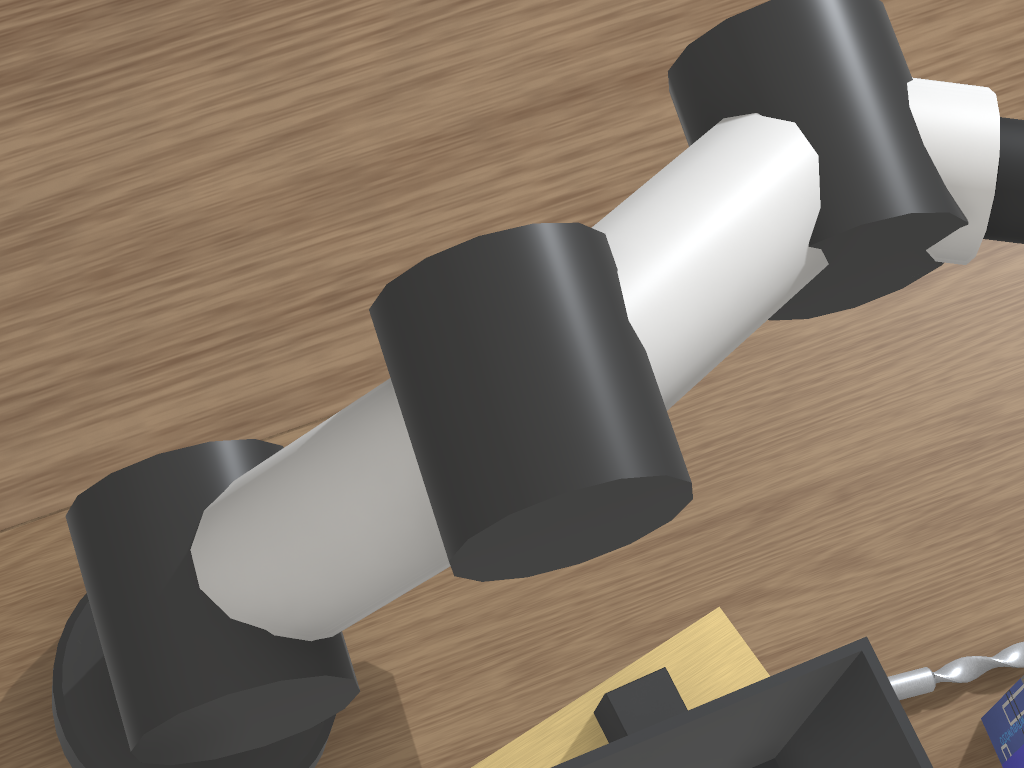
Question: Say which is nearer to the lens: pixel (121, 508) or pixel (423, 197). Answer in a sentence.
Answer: It looks like pixel (121, 508) is nearer.

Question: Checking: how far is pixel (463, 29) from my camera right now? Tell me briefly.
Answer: Around 2.59 m.

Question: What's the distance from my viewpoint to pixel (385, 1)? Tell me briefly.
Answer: Approximately 2.59 m.

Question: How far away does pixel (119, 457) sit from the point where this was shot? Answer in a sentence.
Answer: Its depth is about 2.41 m.

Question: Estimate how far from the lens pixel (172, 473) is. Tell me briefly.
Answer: Roughly 1.33 m.

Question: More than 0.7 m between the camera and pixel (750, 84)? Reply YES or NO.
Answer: YES

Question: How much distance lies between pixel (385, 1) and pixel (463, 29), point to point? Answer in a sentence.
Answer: My estimate is 0.07 m.

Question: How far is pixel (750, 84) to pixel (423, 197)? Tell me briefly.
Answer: ~1.20 m

